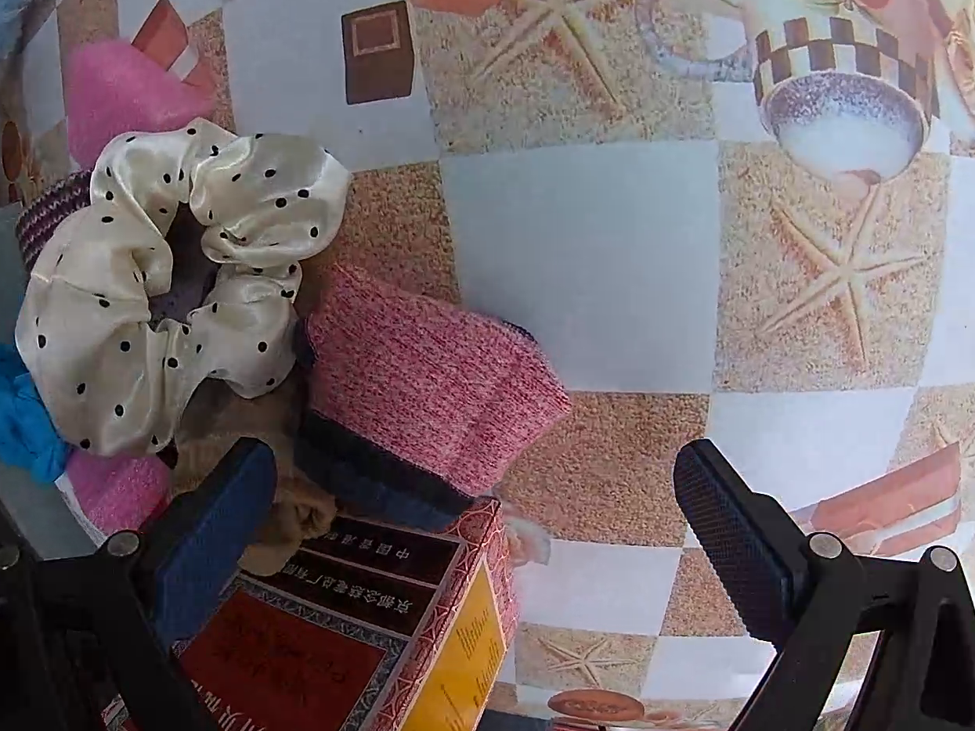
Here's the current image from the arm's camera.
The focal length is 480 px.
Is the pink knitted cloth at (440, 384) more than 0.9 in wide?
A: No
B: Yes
B: Yes
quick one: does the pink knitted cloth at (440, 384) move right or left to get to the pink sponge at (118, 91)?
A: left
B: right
A: left
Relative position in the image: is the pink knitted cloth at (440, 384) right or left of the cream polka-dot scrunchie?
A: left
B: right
B: right
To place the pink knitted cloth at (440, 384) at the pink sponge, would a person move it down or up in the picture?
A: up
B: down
A: up
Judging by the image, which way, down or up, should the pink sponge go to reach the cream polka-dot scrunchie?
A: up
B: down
B: down
